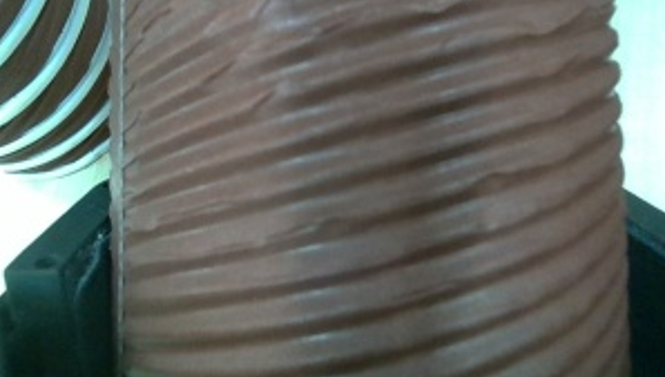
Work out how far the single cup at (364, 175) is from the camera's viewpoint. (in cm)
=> 5.4 cm.
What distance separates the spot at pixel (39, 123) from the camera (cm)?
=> 13.2 cm.
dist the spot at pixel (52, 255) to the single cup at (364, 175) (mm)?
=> 45 mm.
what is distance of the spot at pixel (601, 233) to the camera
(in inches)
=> 2.5 in.
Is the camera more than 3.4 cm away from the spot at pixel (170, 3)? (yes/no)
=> Yes.
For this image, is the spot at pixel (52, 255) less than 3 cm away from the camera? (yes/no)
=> No.
